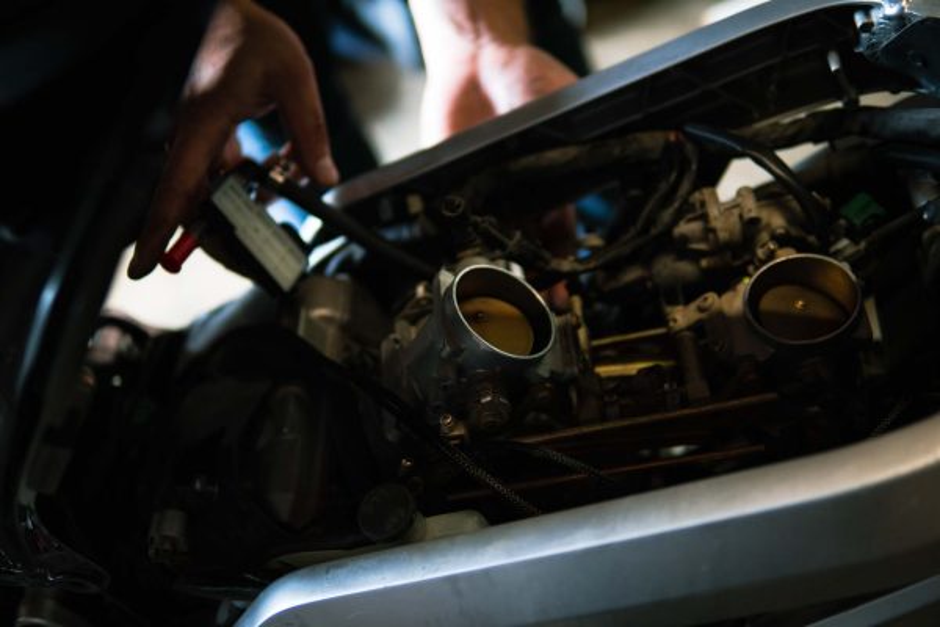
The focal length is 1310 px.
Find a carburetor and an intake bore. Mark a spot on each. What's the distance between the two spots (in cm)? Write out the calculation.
Carburetor: pixel (477, 347), depth ≈ 60.1 cm
Intake bore: pixel (802, 301), depth ≈ 62.3 cm
Gap in the image plane ≈ 15.6 cm
Depth gap = 62.3 - 60.1 = 2.2 cm
Straight-line distance = √(gap in the image plane² + depth gap²) = √(15.6² + 2.2²) = 15.8 cm
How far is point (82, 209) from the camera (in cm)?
52.0
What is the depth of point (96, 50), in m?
0.52
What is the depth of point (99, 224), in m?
0.52
